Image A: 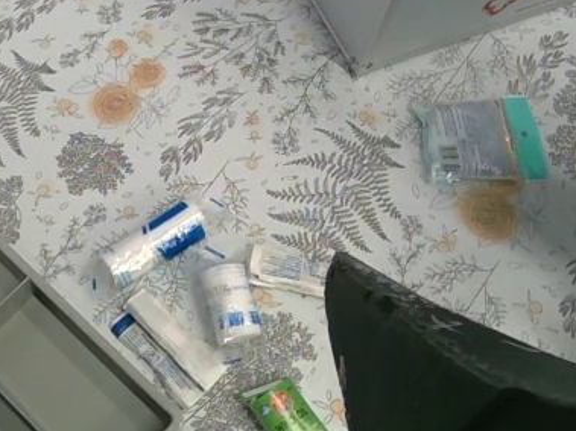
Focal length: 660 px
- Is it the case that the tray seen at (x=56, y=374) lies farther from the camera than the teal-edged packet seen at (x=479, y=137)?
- no
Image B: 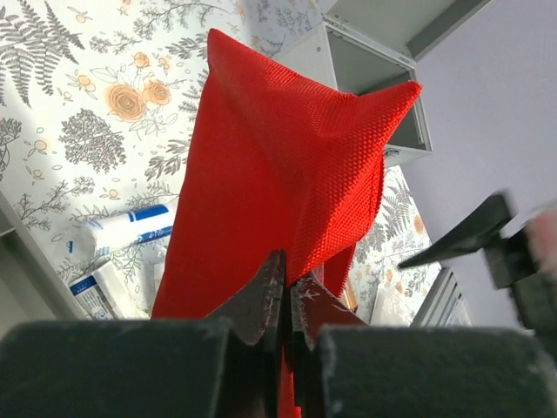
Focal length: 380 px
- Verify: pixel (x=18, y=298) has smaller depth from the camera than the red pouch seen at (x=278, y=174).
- no
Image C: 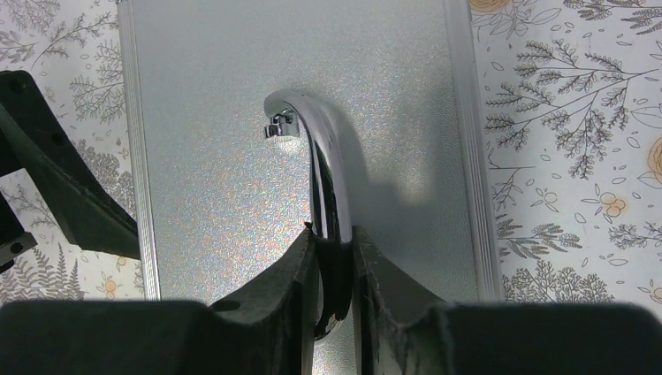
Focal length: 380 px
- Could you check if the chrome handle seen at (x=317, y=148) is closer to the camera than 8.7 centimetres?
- no
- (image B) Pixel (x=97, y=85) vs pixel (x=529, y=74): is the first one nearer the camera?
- yes
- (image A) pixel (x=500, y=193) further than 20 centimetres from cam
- yes
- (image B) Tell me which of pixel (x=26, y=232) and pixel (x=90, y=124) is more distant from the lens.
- pixel (x=90, y=124)
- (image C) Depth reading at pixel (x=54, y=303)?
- about 3.5 centimetres
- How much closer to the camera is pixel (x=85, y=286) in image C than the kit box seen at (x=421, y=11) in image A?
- 13.5 centimetres
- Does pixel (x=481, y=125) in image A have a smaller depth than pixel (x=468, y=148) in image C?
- no
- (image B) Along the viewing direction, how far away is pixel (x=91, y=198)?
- about 35.5 centimetres
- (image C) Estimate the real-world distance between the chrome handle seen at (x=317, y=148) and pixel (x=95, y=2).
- about 38.3 centimetres
